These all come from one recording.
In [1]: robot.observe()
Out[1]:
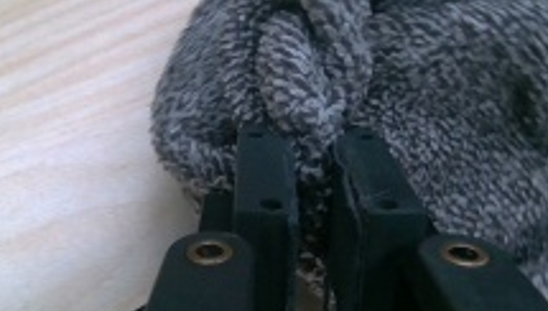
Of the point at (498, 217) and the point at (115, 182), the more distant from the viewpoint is the point at (115, 182).
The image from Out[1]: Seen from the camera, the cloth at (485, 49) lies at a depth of 9.4 cm.
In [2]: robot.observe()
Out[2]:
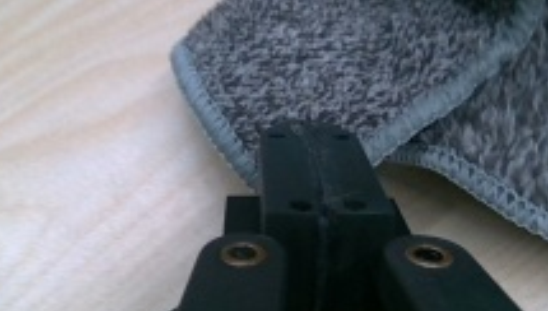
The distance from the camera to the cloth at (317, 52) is 12.7 cm.
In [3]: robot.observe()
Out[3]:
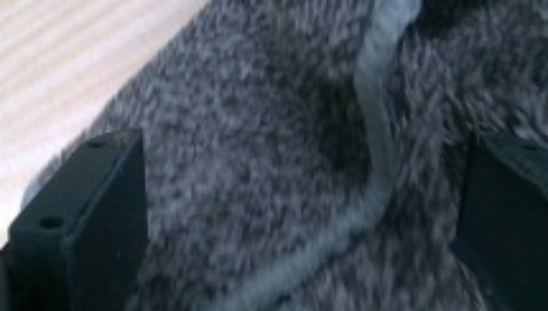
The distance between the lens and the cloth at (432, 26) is 13.8 cm.
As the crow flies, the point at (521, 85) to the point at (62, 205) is 9.5 cm.
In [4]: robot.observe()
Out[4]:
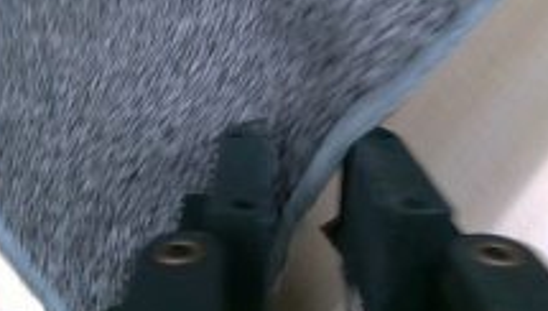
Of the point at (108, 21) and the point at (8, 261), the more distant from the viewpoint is the point at (108, 21).
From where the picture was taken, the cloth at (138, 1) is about 15.4 cm away.
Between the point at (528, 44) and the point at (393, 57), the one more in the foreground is the point at (393, 57).
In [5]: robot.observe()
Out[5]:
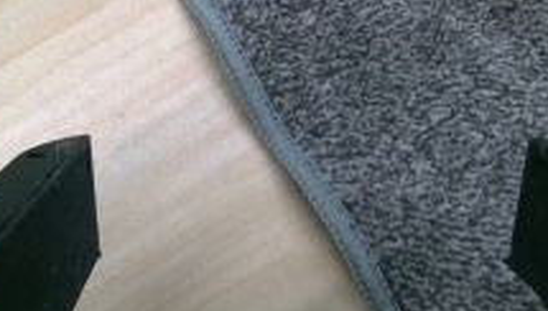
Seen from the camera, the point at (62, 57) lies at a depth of 14.0 cm.
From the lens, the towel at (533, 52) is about 15.3 cm away.
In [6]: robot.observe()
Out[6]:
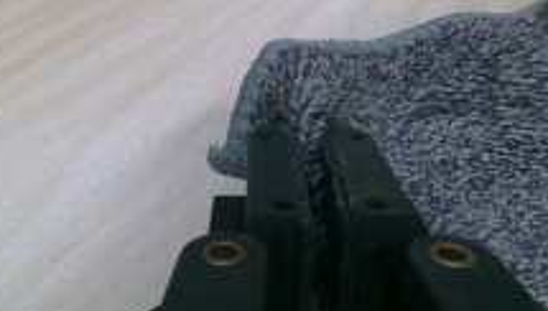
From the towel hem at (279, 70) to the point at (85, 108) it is 7.0 cm.
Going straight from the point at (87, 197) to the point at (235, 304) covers 10.2 cm.
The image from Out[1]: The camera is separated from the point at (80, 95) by 16.4 cm.
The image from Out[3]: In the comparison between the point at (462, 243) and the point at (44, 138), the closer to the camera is the point at (462, 243).
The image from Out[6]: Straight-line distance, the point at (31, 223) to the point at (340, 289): 10.4 cm.
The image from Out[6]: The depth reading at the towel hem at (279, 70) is 12.4 cm.
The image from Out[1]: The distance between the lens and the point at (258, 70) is 9.9 cm.
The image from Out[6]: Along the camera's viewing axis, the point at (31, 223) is 15.1 cm out.
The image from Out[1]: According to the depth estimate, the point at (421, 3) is 10.2 cm from the camera.
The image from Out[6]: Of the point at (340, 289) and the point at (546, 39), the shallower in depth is the point at (340, 289).
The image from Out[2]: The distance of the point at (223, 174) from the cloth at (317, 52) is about 3.9 cm.
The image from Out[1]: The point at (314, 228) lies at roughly 9.9 cm from the camera.
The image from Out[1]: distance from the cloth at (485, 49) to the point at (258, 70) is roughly 3.9 cm
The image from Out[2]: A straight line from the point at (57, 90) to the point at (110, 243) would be 5.0 cm long.
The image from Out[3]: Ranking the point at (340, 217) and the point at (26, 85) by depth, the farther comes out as the point at (26, 85).
